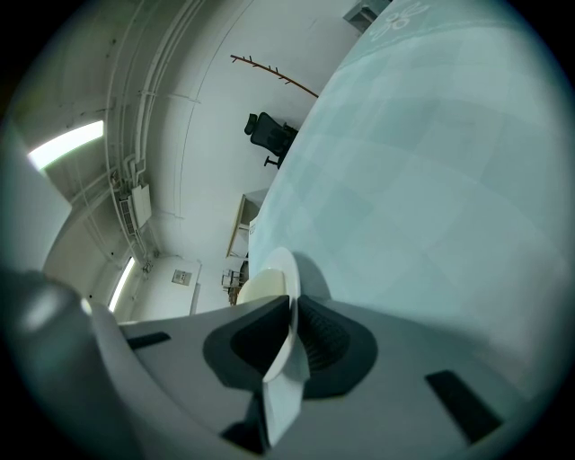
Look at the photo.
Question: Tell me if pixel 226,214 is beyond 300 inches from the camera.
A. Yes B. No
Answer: B

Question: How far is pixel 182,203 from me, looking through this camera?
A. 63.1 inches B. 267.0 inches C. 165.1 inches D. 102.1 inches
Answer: D

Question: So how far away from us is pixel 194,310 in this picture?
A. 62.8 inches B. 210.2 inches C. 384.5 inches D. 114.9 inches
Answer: D

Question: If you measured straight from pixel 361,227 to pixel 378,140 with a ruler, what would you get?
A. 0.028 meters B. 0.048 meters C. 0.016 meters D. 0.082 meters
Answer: D

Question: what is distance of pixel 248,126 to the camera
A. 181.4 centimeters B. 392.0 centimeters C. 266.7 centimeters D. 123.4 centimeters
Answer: A

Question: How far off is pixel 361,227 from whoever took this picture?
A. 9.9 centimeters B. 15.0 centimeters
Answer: A

